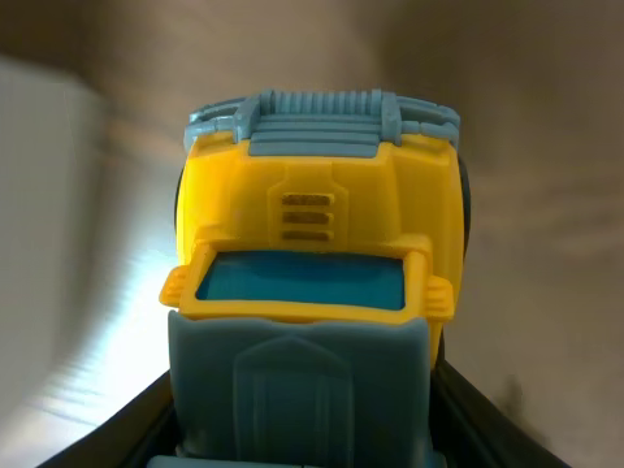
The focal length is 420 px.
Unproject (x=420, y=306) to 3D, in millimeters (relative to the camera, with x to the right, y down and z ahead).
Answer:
(17, 11, 66)

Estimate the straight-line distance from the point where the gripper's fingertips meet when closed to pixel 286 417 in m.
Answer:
0.029

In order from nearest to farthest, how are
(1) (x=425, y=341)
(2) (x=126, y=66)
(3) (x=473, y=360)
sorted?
(1) (x=425, y=341) < (2) (x=126, y=66) < (3) (x=473, y=360)

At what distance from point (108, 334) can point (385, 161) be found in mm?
252

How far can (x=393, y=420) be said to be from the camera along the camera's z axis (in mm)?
66

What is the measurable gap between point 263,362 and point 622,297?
288 mm

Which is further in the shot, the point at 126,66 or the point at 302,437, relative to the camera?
the point at 126,66

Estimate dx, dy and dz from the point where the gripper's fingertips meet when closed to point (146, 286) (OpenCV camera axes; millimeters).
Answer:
(-101, -2, 164)

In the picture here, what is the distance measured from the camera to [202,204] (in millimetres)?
75

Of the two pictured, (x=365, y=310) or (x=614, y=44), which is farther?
(x=614, y=44)

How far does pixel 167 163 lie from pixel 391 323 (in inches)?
8.30

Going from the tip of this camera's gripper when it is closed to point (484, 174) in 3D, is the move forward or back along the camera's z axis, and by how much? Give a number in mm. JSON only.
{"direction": "forward", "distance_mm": 154}

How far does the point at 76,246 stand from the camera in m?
0.244

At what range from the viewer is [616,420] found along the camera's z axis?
286 mm

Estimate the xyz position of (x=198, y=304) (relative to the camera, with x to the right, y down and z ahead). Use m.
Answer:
(-0.018, 0.011, 0.066)

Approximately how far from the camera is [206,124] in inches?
3.22

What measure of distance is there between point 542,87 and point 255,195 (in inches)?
9.12

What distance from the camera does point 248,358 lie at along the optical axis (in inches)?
2.56

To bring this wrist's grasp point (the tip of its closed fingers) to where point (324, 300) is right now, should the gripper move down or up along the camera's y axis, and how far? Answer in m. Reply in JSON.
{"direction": "up", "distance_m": 0.024}

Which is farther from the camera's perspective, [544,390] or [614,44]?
[544,390]

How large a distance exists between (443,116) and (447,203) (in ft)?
0.057

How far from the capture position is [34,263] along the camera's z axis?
232 mm

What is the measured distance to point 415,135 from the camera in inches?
2.99

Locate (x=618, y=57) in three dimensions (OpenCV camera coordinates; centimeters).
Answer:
(17.2, -9.9, 23.6)

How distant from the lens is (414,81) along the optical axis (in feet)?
0.776

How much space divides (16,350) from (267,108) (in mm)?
251

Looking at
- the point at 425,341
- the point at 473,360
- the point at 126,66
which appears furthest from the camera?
the point at 473,360
